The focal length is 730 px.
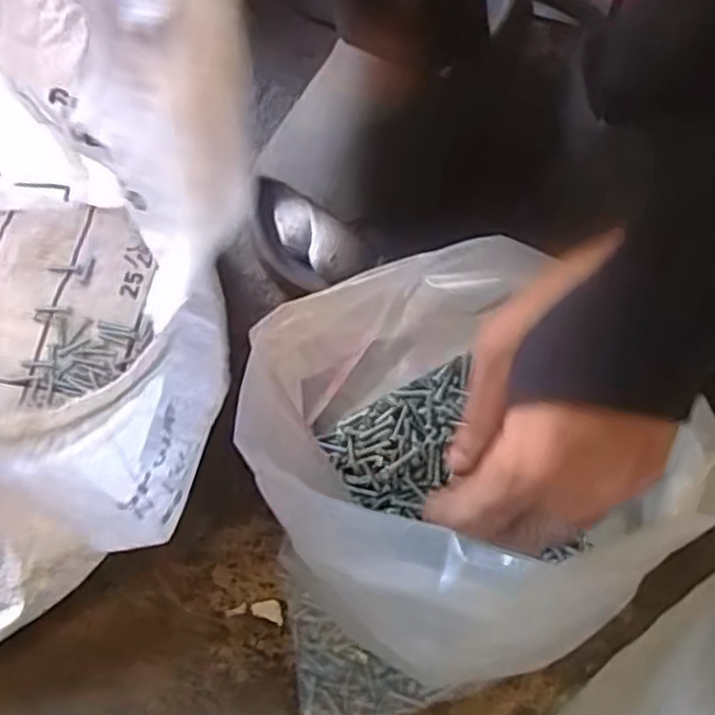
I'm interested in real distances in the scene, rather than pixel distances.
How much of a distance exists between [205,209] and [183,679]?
275 mm

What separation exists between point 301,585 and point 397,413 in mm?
108

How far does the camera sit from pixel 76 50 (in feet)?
1.285

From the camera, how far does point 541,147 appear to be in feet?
1.734

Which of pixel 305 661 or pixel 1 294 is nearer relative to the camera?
pixel 305 661

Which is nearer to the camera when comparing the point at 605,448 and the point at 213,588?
the point at 605,448

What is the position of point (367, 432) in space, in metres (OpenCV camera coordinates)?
(0.007, 0.043, 0.421)

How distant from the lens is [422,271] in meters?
0.354

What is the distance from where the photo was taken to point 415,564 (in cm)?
27.8

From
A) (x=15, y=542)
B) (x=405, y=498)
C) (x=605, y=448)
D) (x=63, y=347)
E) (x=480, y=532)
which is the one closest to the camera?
(x=605, y=448)

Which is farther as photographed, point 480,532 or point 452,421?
point 452,421

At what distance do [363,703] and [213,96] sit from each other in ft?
0.990

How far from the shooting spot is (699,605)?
27.8 centimetres

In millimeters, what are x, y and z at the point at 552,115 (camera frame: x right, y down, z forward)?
(142, -174, 527)

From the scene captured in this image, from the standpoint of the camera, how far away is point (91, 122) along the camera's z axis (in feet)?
1.213

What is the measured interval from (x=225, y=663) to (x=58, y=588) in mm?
97

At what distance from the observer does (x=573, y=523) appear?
24.0 centimetres

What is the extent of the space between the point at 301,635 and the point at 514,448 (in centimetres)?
21.6

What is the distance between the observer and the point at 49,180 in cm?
52.7

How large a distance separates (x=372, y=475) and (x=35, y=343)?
238mm

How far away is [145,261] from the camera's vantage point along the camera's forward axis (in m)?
0.515

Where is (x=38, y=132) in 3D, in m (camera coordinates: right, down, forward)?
(-0.199, -0.141, 0.492)

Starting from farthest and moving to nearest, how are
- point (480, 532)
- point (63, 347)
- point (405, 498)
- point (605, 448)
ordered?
1. point (63, 347)
2. point (405, 498)
3. point (480, 532)
4. point (605, 448)
